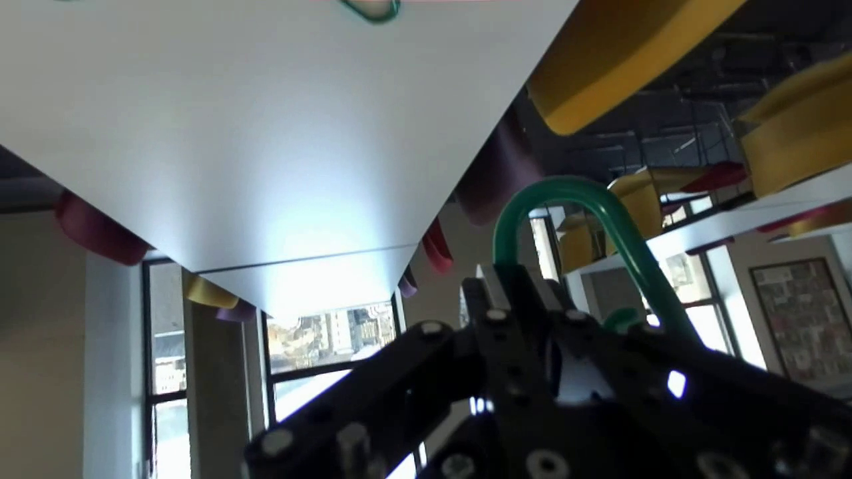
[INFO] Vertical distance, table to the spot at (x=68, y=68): 0 millimeters
